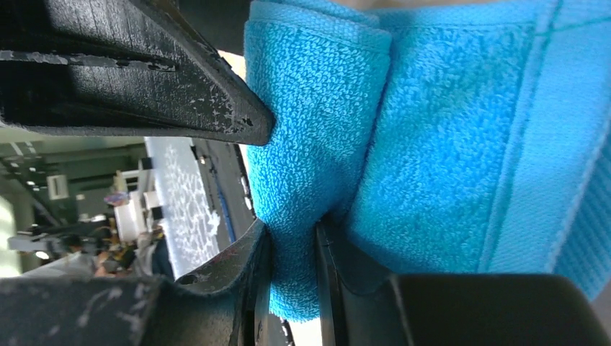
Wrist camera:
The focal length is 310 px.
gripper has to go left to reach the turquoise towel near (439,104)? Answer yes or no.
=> No.
